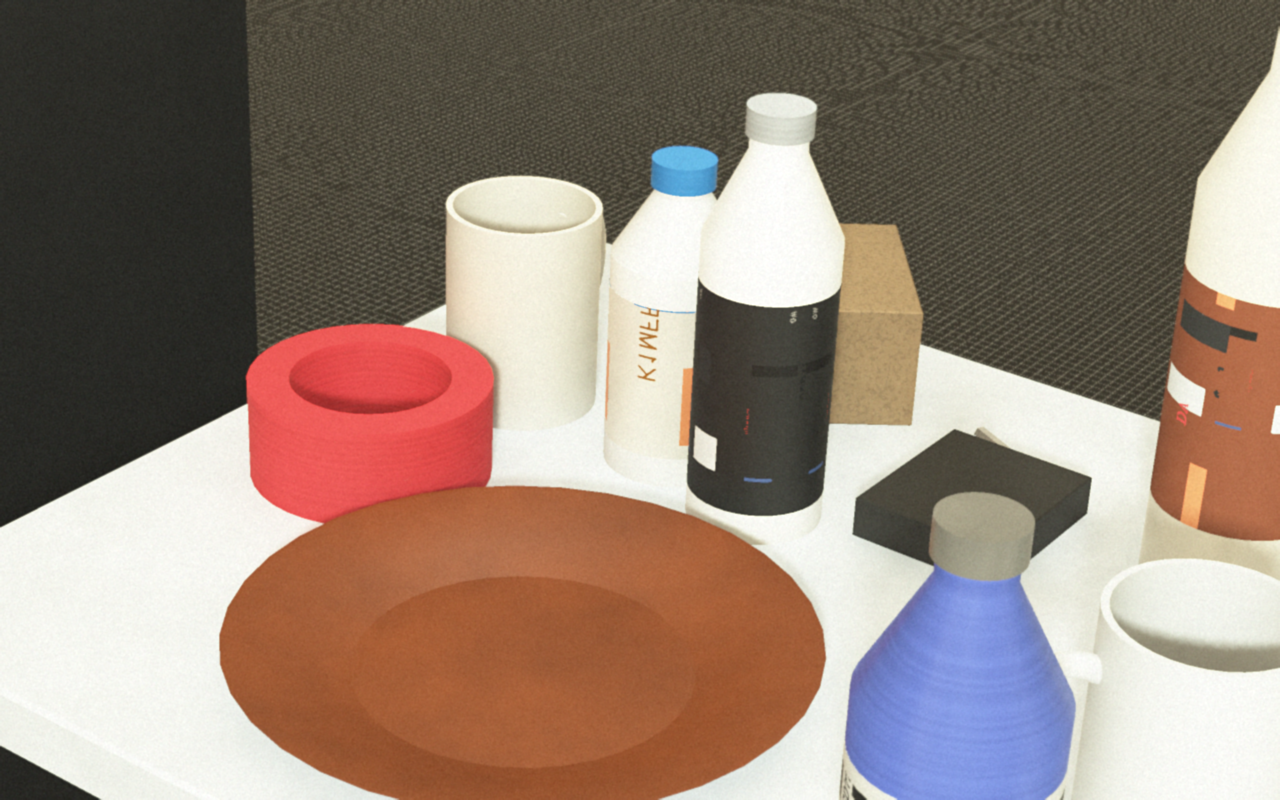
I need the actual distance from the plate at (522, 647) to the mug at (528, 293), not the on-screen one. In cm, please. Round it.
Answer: 21 centimetres.
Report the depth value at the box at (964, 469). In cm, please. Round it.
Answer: 113 centimetres.
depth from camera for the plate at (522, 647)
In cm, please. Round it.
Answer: 101 centimetres.
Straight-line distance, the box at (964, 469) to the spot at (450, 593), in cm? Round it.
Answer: 25 centimetres.
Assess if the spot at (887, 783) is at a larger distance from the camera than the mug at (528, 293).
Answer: No.
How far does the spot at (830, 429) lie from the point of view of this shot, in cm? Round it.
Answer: 121 centimetres.
